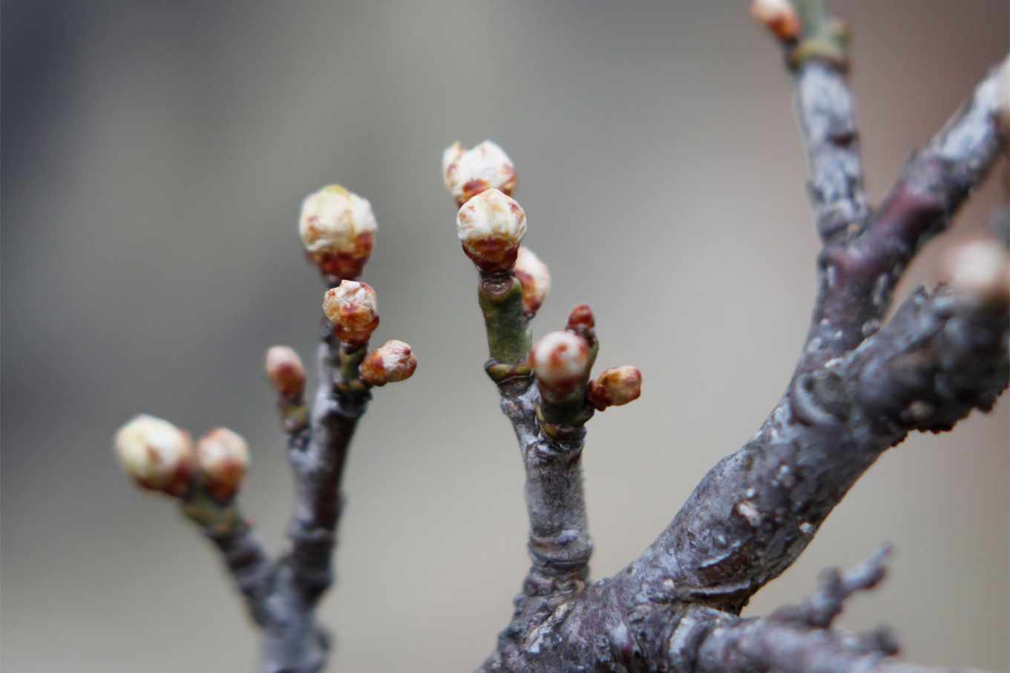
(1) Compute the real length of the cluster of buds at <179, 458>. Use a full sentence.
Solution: In the real world, the longest dimension of the cluster of buds at <179, 458> is about 10 mm.
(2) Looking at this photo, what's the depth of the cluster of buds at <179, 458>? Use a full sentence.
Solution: The distance between the lens and the cluster of buds at <179, 458> is 78 mm.
